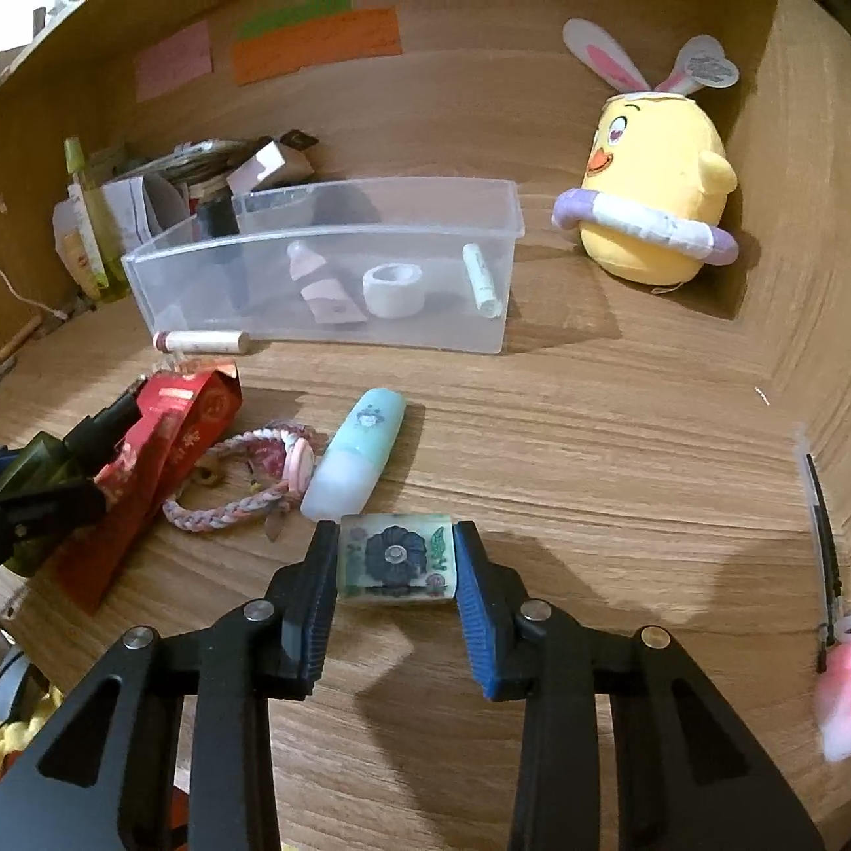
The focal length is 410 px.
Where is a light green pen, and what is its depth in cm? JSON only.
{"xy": [342, 483], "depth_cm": 14.8}
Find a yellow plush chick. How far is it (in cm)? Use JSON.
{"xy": [659, 154], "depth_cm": 18.7}
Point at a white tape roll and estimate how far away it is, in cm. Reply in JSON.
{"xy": [393, 290], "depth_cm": 20.6}
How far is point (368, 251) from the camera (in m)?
0.190
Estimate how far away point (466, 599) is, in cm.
9.5
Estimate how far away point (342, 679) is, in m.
0.107
